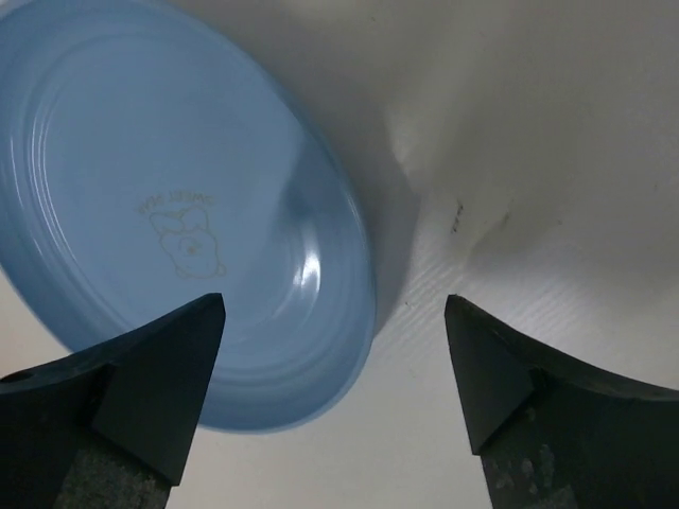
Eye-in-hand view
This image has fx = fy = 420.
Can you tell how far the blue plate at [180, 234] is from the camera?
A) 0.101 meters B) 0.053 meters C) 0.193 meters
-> C
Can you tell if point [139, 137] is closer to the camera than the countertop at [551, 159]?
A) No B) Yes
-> A
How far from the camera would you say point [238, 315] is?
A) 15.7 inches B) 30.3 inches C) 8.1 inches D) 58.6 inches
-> C
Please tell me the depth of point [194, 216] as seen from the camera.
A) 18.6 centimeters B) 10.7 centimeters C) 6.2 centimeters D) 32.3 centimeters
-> A
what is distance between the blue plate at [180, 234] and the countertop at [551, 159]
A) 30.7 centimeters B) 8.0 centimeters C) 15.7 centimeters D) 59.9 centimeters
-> C
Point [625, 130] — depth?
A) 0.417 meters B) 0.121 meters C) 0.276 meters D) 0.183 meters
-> B
